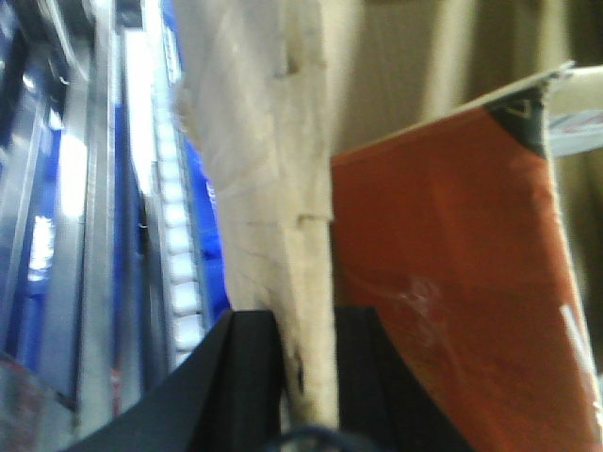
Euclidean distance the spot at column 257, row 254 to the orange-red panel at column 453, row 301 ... 0.099 meters
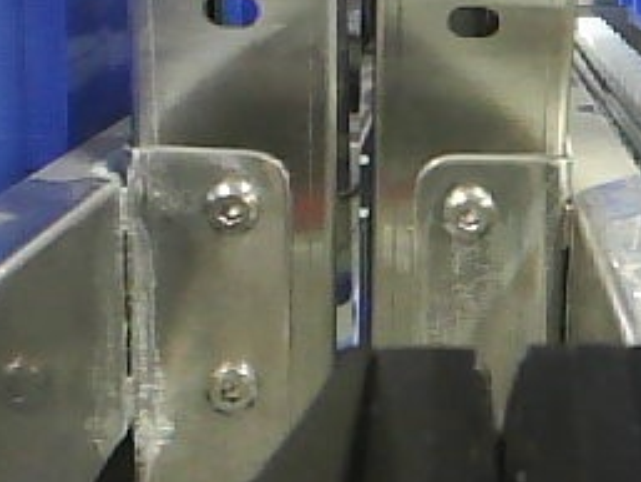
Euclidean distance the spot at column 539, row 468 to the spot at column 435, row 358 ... 0.020 meters
